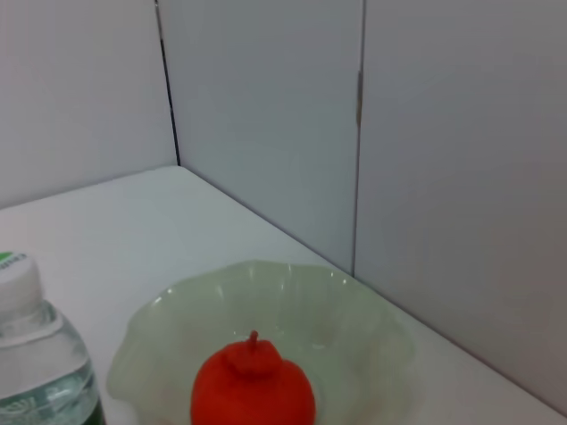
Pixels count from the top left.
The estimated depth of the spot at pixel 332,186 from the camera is 55.2 cm.
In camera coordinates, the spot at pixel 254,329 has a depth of 48.1 cm.
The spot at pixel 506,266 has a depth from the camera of 40.6 cm.
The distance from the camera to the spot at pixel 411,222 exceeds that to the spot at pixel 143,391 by 9.3 cm.
